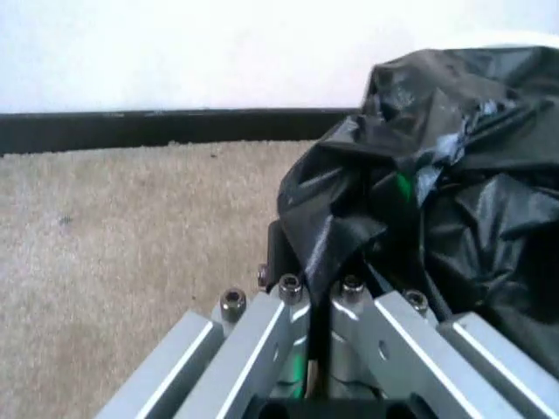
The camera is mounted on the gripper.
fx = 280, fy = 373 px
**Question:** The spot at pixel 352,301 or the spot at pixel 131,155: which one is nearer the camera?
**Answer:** the spot at pixel 352,301

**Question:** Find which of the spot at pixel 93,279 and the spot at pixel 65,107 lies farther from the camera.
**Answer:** the spot at pixel 65,107

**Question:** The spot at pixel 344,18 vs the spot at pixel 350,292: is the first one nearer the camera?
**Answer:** nope

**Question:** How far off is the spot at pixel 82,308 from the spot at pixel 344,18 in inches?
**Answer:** roughly 19.0 inches

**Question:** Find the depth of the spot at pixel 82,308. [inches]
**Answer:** roughly 13.2 inches

